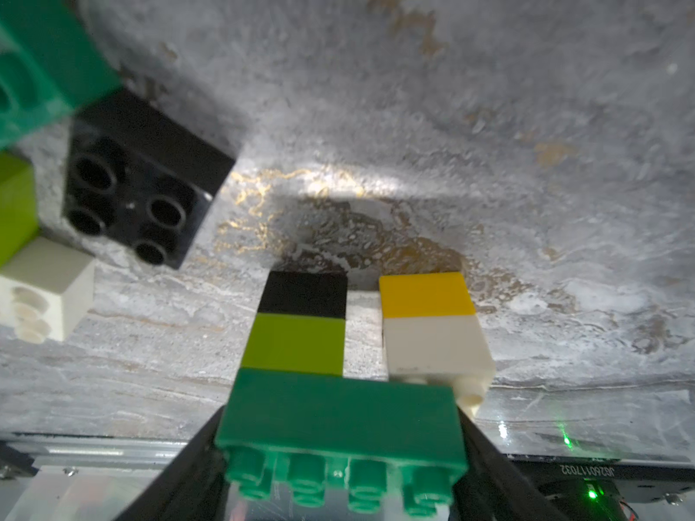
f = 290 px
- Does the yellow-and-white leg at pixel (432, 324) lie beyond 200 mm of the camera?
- no
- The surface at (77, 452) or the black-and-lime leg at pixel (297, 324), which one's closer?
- the black-and-lime leg at pixel (297, 324)
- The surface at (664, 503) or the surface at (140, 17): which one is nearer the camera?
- the surface at (140, 17)
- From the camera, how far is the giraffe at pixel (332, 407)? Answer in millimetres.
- 79 mm
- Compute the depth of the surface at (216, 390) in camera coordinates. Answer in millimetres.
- 181 mm
